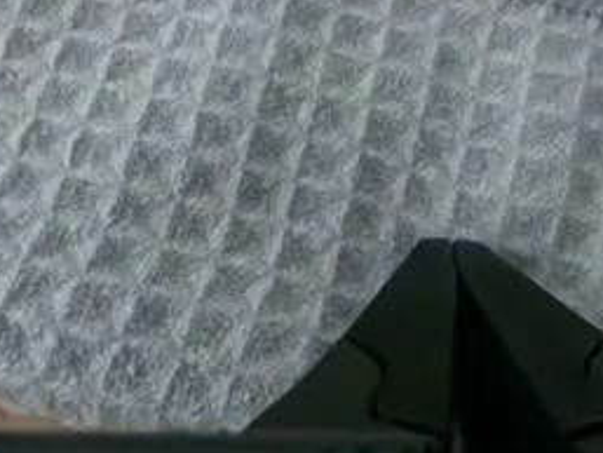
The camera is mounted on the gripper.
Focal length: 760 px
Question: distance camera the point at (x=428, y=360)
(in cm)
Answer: 7.1 cm

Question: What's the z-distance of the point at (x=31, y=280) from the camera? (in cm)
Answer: 11.0 cm

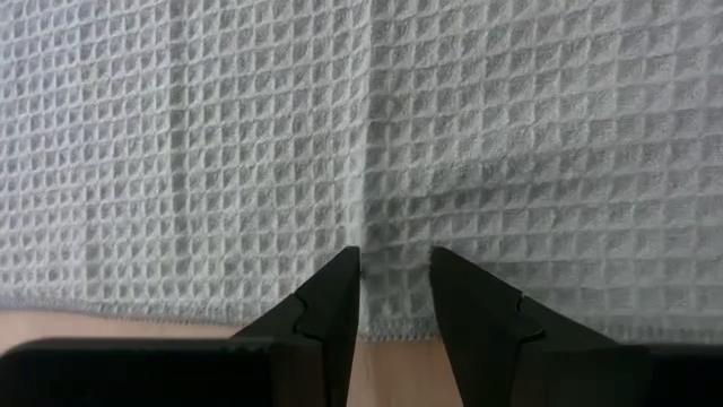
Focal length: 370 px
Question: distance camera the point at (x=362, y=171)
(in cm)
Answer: 11.2 cm

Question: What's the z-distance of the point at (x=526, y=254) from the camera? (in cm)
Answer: 10.4 cm

